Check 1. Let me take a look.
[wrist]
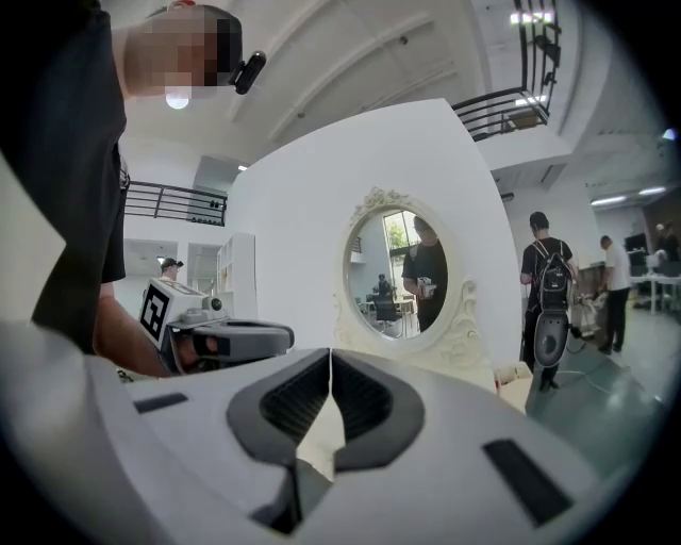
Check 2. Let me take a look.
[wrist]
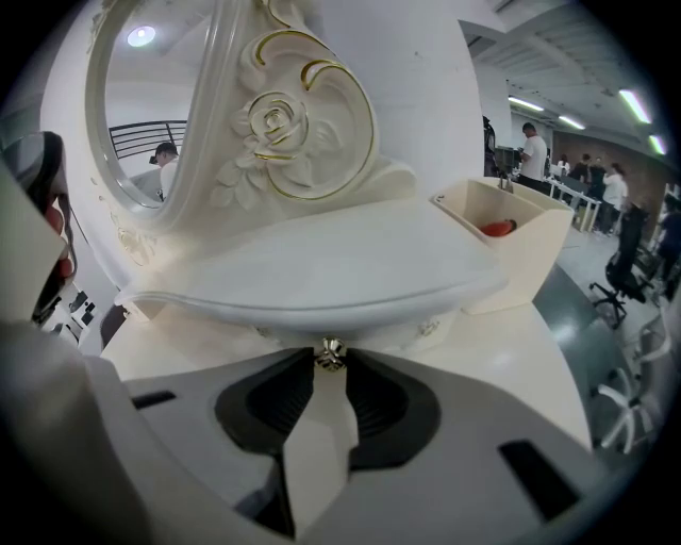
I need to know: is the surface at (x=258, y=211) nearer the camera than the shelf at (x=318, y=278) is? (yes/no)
no

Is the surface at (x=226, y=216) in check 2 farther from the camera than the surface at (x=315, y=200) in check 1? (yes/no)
no

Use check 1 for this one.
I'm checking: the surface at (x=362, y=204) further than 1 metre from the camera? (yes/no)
no

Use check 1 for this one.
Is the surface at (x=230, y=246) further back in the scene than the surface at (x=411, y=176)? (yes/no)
yes

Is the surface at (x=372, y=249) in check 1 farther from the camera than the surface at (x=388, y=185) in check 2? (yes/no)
yes

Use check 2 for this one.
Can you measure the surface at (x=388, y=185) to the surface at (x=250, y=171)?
0.147 metres

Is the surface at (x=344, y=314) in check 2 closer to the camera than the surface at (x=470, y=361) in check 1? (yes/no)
yes

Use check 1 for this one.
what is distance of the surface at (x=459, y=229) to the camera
0.489 metres

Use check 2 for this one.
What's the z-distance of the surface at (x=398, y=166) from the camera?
0.135 metres

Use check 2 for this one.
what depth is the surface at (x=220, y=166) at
0.142 metres

